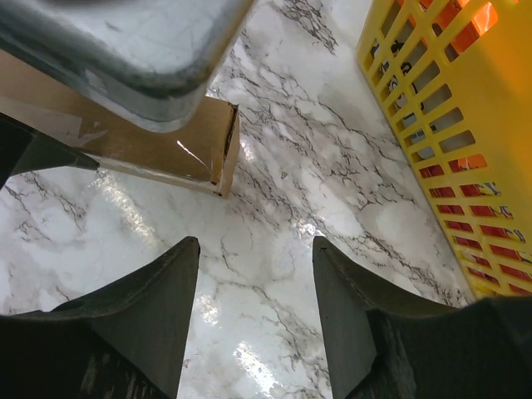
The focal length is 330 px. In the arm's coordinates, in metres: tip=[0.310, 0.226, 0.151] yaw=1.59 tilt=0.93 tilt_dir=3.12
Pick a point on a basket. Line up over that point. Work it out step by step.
Basket: at (444, 62)
Where the gripper would land: (252, 233)
Offset right in the picture ~ 0.102 m
Offset up in the picture ~ 0.095 m
Picture right, in the arm's axes = (cos(yaw), sin(yaw)) = (cos(1.59), sin(1.59)) = (-0.019, 1.000)
Picture up, in the arm's axes = (-sin(yaw), cos(yaw)) = (-1.000, -0.019)
Move = offset right * picture right + offset up * picture up = 0.102 * (-0.019, 1.000) + 0.095 * (-1.000, -0.019) = (-0.097, 0.100) m
Target = tip + move = (0.310, 0.226) + (-0.097, 0.100) = (0.213, 0.326) m
Length of the move = sqrt((-0.097)**2 + 0.100**2) = 0.139 m
Already lined up (within 0.02 m)? 0.139 >= 0.02, so no
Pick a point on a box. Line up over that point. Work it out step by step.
Box: at (194, 157)
Where the gripper would land: (252, 233)
Offset right in the picture ~ -0.034 m
Offset up in the picture ~ 0.047 m
Picture right, in the arm's axes = (cos(yaw), sin(yaw)) = (cos(1.59), sin(1.59)) = (-0.019, 1.000)
Picture up, in the arm's axes = (-sin(yaw), cos(yaw)) = (-1.000, -0.019)
Move = offset right * picture right + offset up * picture up = -0.034 * (-0.019, 1.000) + 0.047 * (-1.000, -0.019) = (-0.046, -0.035) m
Target = tip + move = (0.310, 0.226) + (-0.046, -0.035) = (0.264, 0.191) m
Length of the move = sqrt((-0.046)**2 + (-0.035)**2) = 0.058 m
Already lined up (within 0.02 m)? 0.058 >= 0.02, so no
